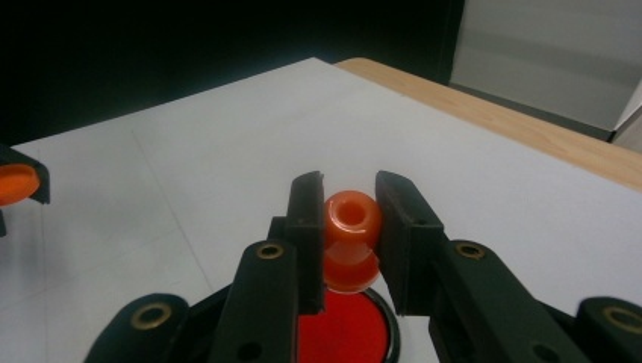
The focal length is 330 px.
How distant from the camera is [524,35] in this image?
1332mm

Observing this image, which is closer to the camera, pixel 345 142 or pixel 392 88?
pixel 345 142

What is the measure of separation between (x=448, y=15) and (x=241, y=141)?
125.5 cm

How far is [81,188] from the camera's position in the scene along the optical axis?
0.306 metres

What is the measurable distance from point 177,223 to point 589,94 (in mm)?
1602

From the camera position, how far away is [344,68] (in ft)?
1.761

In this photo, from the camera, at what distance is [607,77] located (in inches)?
48.12

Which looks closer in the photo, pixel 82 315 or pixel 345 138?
pixel 82 315

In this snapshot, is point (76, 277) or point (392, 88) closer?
point (76, 277)

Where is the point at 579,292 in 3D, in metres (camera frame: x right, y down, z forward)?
(0.152, 0.066, 0.192)

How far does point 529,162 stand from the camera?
0.292 metres

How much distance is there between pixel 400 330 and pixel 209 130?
0.959ft

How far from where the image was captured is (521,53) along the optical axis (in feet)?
4.503

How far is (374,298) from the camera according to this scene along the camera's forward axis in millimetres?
185

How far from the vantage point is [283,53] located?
70.6 centimetres

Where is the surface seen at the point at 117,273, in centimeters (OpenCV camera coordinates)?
(-14.1, 6.4, 22.8)

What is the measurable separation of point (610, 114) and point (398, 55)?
902mm

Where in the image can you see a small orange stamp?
[352,224]
